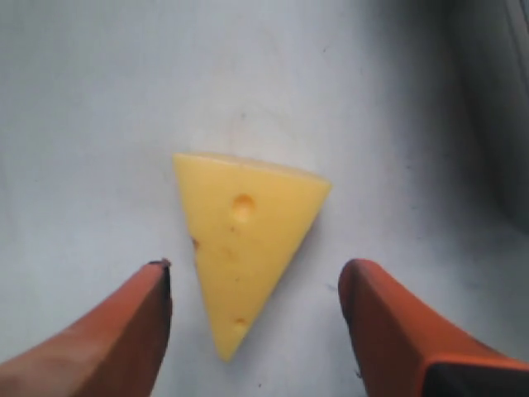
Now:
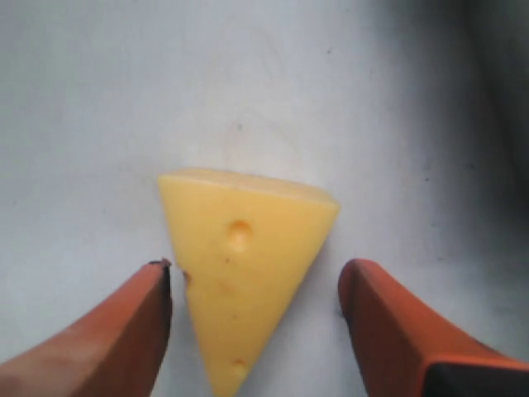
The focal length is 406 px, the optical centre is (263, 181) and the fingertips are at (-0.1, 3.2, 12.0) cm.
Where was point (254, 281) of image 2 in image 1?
[257, 246]
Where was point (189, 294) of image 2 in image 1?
[198, 259]
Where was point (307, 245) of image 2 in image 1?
[304, 215]
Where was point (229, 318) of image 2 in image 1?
[232, 281]
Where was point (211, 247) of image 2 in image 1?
[218, 218]
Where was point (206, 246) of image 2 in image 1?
[213, 217]
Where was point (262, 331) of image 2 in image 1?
[262, 290]
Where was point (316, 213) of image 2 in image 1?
[311, 190]
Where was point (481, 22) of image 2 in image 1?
[457, 25]
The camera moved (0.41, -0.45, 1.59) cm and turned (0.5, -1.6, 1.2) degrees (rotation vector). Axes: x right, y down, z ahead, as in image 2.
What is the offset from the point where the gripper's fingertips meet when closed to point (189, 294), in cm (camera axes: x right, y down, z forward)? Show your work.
Same point in image 1: (198, 259)
Lens distortion: small
With the camera's turn undone = (198, 259) rotated by (-0.5, 1.6, -1.2) degrees = (211, 264)
Shift in y = 264 - 294 = -30 px
Pixels from centre = 264 - 181 = 83 px
Depth = (focal length × move down - pixels from centre × move ahead) / shift = (406 × (-0.45) - 83 × 1.59) / (-30) = (-182.7 - 131.97) / (-30) = -314.67 / (-30) = 10.5 cm
Right of the camera = (x - centre x) × depth / focal length = (189 - 263) × 10.5 / 406 = -1.9 cm
Down from the camera = (y - centre y) × depth / focal length = (294 - 181) × 10.5 / 406 = 2.9 cm
From the fingertips = (right, down, depth) - fingertips = (-1.9, 2.9, 10.5) - (-0.1, 3.2, 12.0) = (-1.8, -0.3, -1.5) cm
Is that point where the fingertips would close? yes
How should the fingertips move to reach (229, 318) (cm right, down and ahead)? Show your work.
Same point in image 1: (232, 281)
Lens distortion: small
With the camera's turn undone = (232, 281) rotated by (-0.5, 1.6, -1.2) degrees = (245, 285)
Shift in y = 285 - 318 = -33 px
Pixels from centre = 285 - 181 = 104 px
Depth = (focal length × move down - pixels from centre × move ahead) / shift = (406 × (-0.45) - 104 × 1.59) / (-33) = (-182.7 - 165.36) / (-33) = -348.06 / (-33) = 10.5 cm
Right of the camera = (x - centre x) × depth / focal length = (229 - 263) × 10.5 / 406 = -0.9 cm
Down from the camera = (y - centre y) × depth / focal length = (318 - 181) × 10.5 / 406 = 3.5 cm
From the fingertips = (right, down, depth) - fingertips = (-0.9, 3.5, 10.5) - (-0.1, 3.2, 12.0) = (-0.8, 0.3, -1.5) cm
Is that point where the fingertips would close? yes
